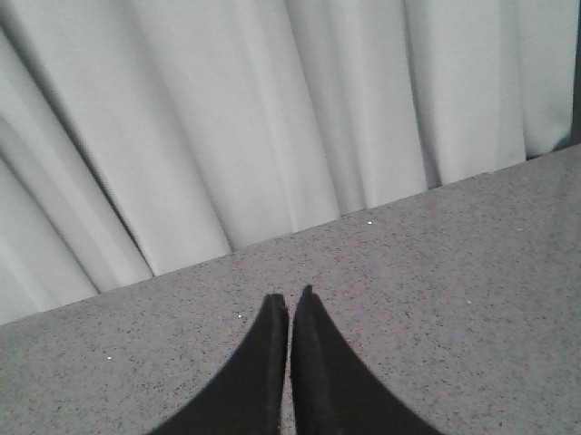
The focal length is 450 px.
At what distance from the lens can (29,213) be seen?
0.507 m

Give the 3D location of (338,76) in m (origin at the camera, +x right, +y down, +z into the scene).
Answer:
(0.055, -0.144, 0.524)

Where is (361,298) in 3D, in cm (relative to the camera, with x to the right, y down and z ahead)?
(7.8, 11.0, 49.5)

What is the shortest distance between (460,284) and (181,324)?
314 millimetres

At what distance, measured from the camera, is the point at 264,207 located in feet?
1.936

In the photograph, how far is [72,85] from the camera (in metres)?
0.444

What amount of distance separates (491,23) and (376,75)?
0.480ft

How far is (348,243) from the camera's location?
576mm

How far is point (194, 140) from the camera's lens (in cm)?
53.6

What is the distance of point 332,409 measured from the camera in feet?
0.220

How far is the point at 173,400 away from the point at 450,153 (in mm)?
456

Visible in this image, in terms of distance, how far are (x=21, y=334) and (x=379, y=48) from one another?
1.775ft

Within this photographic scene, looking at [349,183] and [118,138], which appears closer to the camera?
[118,138]

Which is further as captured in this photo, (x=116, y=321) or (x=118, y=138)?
(x=116, y=321)

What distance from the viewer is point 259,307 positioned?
51.1cm

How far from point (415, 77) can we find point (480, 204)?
0.613 feet

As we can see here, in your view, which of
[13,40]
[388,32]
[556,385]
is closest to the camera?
[556,385]

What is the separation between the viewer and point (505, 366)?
0.399m

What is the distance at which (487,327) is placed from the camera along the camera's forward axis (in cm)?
43.6

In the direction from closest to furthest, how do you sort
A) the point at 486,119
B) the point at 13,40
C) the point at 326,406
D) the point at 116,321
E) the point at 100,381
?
1. the point at 326,406
2. the point at 13,40
3. the point at 100,381
4. the point at 116,321
5. the point at 486,119

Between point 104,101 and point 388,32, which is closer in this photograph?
point 104,101

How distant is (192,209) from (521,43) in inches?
18.64

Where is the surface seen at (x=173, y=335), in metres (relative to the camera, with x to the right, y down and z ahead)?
(-0.131, 0.152, 0.500)
